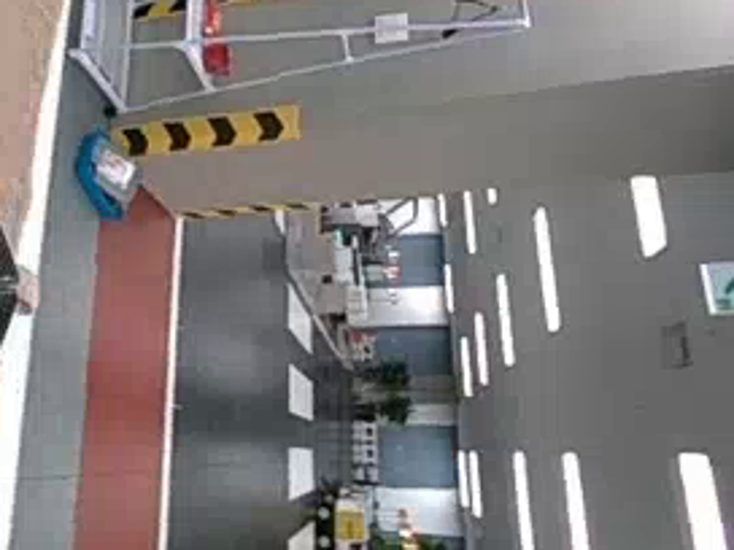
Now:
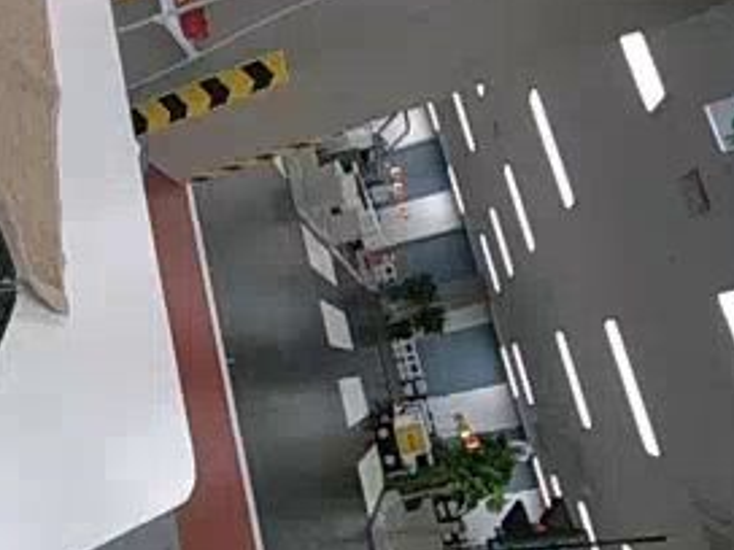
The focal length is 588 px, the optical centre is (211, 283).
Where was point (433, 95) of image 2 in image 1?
[439, 190]
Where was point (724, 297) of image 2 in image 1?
[686, 459]
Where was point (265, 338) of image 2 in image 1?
[222, 391]
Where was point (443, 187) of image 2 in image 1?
[437, 282]
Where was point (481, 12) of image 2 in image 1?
[502, 117]
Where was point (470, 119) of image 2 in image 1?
[476, 223]
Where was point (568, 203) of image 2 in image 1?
[552, 327]
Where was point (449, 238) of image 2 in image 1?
[432, 333]
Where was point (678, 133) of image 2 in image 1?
[670, 284]
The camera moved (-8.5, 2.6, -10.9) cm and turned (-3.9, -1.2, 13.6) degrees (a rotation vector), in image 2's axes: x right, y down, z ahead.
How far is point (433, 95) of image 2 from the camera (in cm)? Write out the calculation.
In image 1: (439, 190)
Lens distortion: small
With the camera's turn undone = (439, 190) rotated by (3.9, 1.2, -13.6) degrees = (423, 94)
Parallax in x = 423 - 433 = -10 px
Pixels from centre = 423 - 211 = 212 px
Depth = (focal length * move right - pixels from centre * move ahead) / parallax = (588 * (-8.5) - 212 * (-10.9)) / (-10) = (-4998 - (-2310.8)) / (-10) = -2687.2 / (-10) = 268.7 cm
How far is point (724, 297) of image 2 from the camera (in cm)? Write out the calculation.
In image 1: (686, 459)
Lens distortion: small
With the camera's turn undone = (686, 459) rotated by (3.9, 1.2, -13.6) degrees = (725, 301)
Parallax in y = 301 - 297 = 4 px, too small to triangulate
Depth: about 330.1 cm
